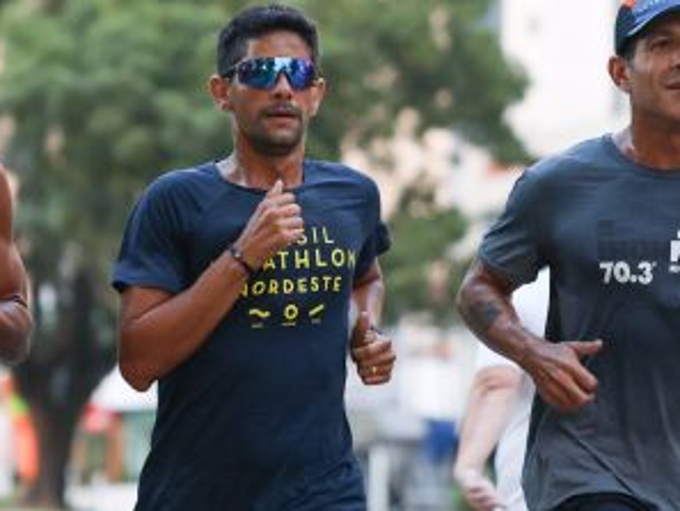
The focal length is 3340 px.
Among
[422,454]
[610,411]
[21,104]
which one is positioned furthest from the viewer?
[422,454]

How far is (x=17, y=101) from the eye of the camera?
4757 cm

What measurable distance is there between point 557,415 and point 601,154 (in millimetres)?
588

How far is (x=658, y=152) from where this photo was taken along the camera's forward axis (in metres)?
7.40

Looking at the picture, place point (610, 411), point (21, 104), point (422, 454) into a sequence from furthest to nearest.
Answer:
point (422, 454)
point (21, 104)
point (610, 411)

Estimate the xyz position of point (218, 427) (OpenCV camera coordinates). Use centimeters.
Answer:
(-27, 38, 733)

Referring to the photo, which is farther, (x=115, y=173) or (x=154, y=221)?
(x=115, y=173)

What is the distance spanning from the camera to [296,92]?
746cm

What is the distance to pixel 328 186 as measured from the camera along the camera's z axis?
7.57m

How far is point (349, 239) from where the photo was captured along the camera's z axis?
7486 mm

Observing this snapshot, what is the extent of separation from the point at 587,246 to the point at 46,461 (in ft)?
157

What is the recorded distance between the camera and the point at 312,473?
7.37 meters

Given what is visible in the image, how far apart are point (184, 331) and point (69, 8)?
41.8m

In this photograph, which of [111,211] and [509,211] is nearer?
[509,211]

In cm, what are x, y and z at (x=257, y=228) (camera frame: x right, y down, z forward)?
(-18, -6, 716)

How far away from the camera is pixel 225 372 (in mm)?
7318

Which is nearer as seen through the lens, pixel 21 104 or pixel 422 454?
pixel 21 104

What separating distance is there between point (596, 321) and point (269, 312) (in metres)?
0.72

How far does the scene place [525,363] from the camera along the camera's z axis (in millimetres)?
7276

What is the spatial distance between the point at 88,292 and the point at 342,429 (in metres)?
45.2

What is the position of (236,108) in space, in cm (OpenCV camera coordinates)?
(-23, -33, 751)

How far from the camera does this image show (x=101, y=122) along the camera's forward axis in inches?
1838

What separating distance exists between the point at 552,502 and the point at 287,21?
1232mm
